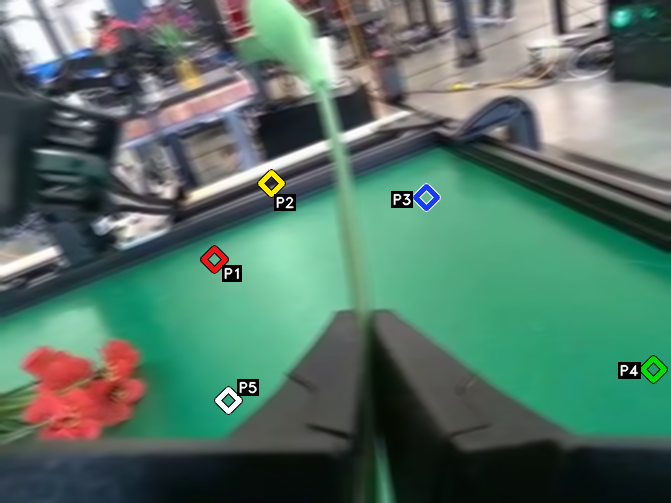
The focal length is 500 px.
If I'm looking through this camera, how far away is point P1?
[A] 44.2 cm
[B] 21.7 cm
[A]
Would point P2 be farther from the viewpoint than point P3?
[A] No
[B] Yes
[B]
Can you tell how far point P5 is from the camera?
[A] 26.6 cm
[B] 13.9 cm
[A]
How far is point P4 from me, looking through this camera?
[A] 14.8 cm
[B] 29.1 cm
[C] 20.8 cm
[C]
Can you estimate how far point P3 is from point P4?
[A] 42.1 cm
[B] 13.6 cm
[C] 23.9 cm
[C]
